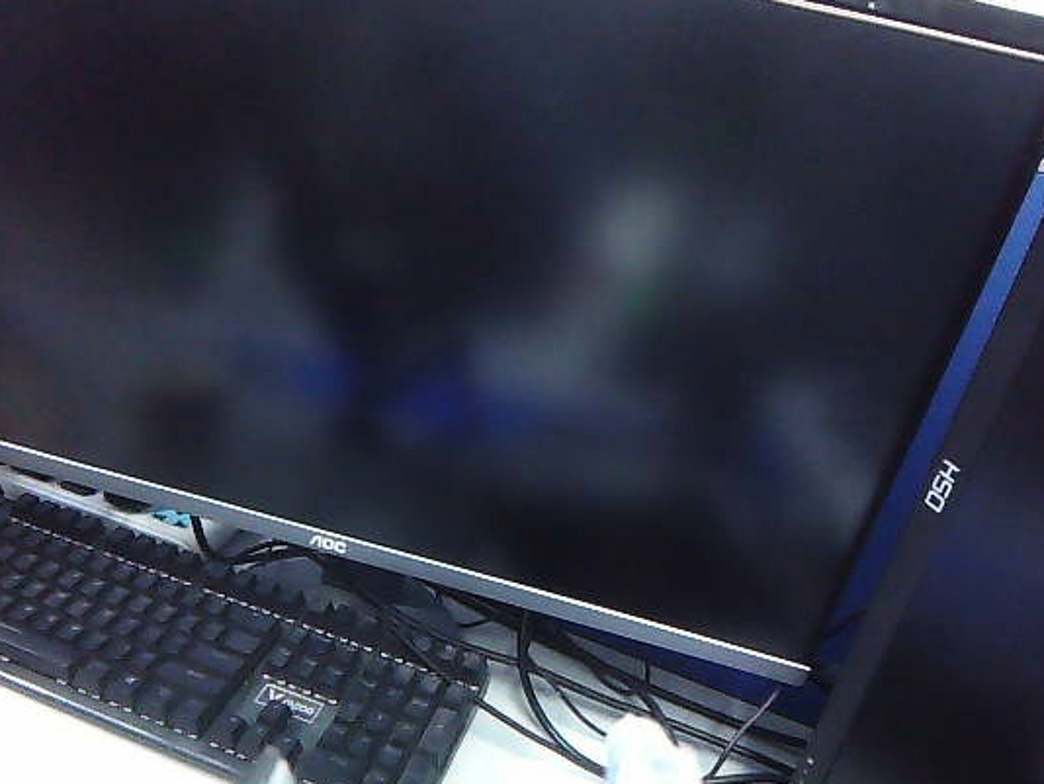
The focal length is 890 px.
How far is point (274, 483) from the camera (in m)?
0.563
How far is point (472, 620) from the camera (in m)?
0.729
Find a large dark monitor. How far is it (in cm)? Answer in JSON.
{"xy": [528, 276], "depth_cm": 47.0}
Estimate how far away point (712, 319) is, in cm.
46.2
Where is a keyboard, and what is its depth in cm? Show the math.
Position in the image: (206, 661)
Edges: (140, 739), (214, 562)
Size in pixels = √((214 − 140)² + (739 − 562)²) = 192 px
Actual size ≈ 13.6 cm
Distance from the camera = focal length × actual size ÷ size in pixels = 890 × 13.6 ÷ 192 = 63.0 cm
